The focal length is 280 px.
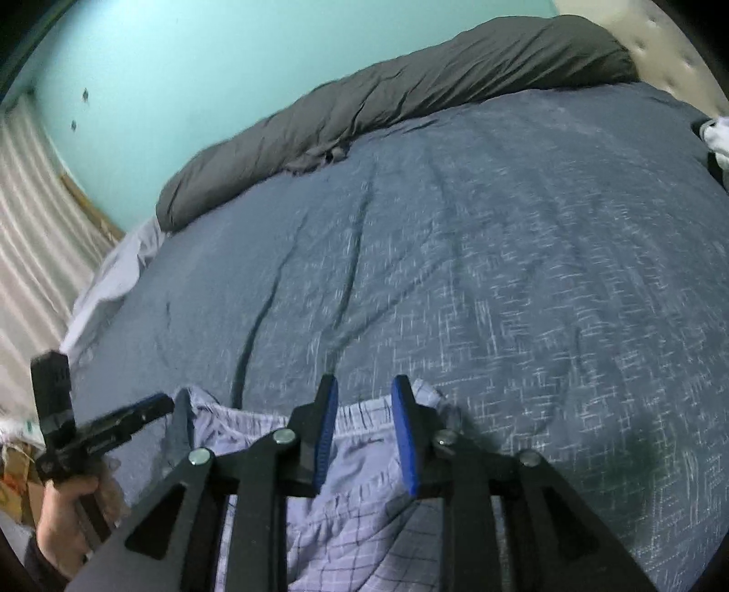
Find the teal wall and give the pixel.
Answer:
[181, 68]

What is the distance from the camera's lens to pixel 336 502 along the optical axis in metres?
0.147

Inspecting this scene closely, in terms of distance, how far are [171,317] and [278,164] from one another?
19.98 inches

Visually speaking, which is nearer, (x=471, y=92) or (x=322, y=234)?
(x=322, y=234)

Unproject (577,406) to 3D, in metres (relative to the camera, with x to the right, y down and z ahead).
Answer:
(0.124, 0.053, 0.123)

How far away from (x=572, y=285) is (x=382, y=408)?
0.164 meters

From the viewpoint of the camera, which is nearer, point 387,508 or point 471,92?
point 387,508

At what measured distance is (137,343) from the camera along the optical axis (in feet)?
1.547

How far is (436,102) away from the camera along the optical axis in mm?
518

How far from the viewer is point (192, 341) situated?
0.356 metres

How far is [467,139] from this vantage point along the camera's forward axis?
0.391 m

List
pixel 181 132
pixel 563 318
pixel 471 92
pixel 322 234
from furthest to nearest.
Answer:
pixel 181 132 > pixel 471 92 > pixel 322 234 > pixel 563 318

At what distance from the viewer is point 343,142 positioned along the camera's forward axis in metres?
0.601

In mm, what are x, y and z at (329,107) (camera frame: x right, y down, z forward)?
(-95, -563, 608)

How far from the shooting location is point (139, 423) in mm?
175

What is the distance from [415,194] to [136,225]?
1.836m

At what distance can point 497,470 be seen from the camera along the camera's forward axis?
0.214 feet

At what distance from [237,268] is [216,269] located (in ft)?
0.268
